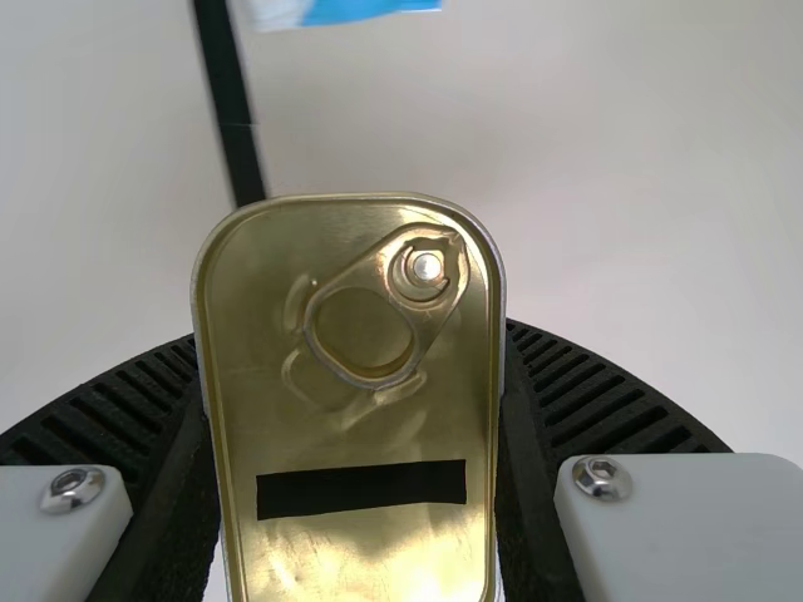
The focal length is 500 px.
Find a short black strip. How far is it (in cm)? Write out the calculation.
Pixel: (361, 491)
Endpoints: (256, 497), (464, 480)
Size in pixels = √((464 - 256)² + (497 - 480)²) = 209 px
True size ≈ 3.8 cm
Depth = focal length · true size / size in pixels = 500 · 3.8 / 209 = 9.1 cm
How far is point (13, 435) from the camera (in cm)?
7.4
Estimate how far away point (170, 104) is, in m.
0.248
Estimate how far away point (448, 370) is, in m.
0.089
